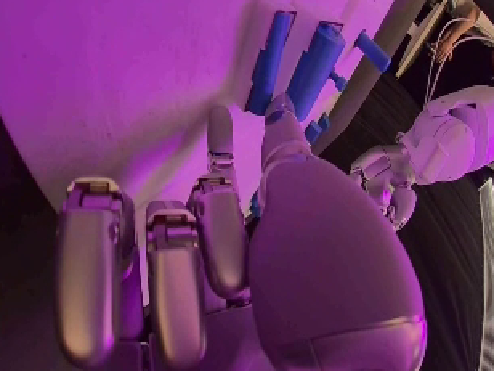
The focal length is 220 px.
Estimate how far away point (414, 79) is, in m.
1.691
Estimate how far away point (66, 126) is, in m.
0.062
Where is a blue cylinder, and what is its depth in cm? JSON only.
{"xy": [327, 44], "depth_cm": 11.7}
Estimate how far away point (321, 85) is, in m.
0.143
